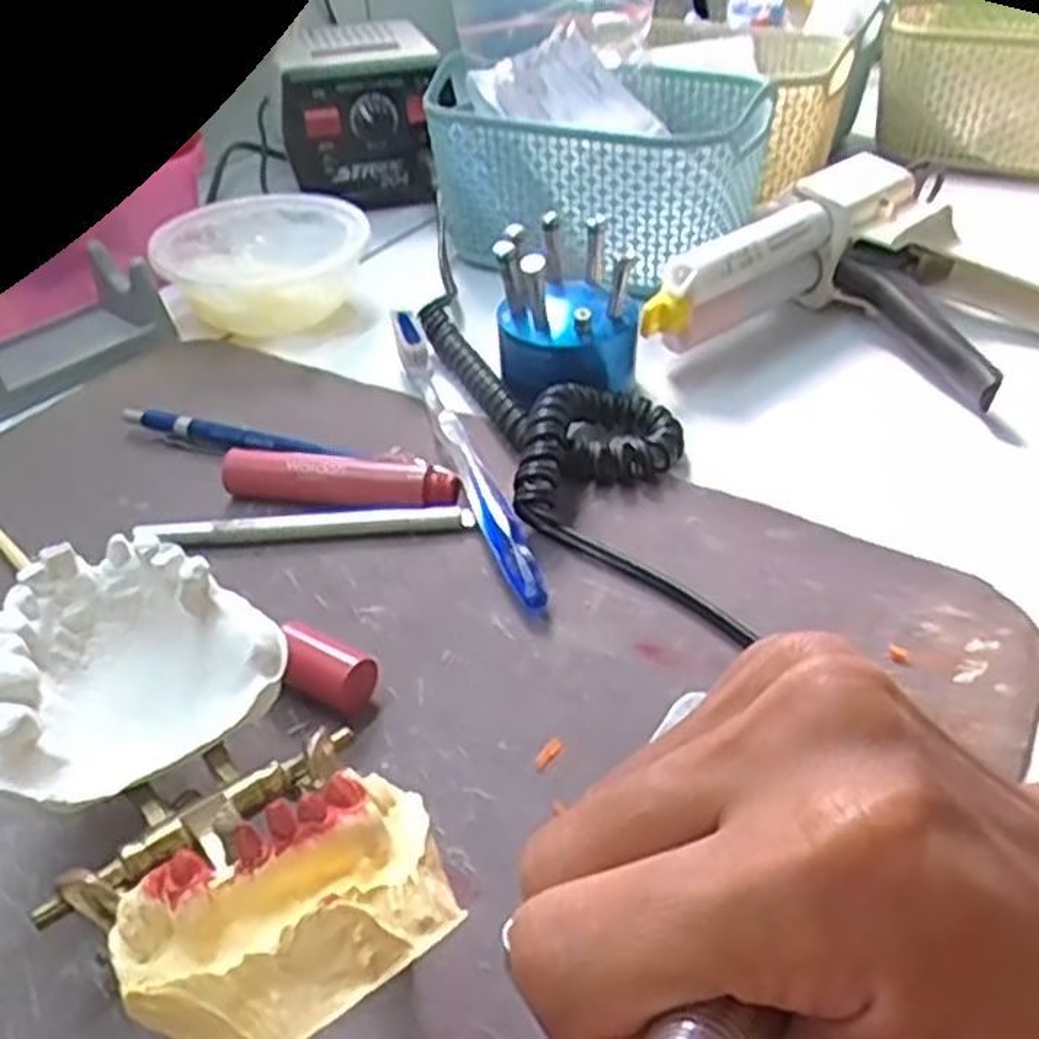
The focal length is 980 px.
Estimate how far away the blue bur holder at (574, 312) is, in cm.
41.1
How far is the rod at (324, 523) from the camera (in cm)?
34.9
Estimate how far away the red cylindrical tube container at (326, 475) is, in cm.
36.2
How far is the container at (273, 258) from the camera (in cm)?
50.0
